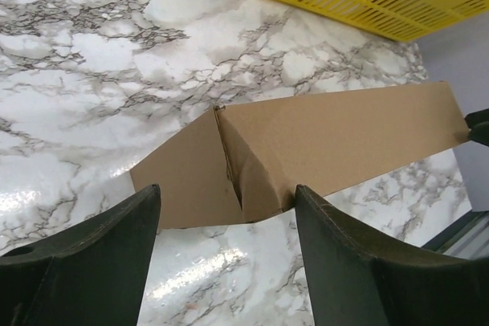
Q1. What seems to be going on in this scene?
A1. Folding or unfolding a piece of cardboard

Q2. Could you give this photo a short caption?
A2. A gripper handles a folded piece of brown cardboard on a marbled surface, with part of a yellow basket at the top.

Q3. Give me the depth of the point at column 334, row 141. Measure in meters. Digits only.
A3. 0.183

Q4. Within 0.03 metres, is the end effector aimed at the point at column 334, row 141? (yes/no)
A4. no

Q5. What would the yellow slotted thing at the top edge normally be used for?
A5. Holding or carrying things

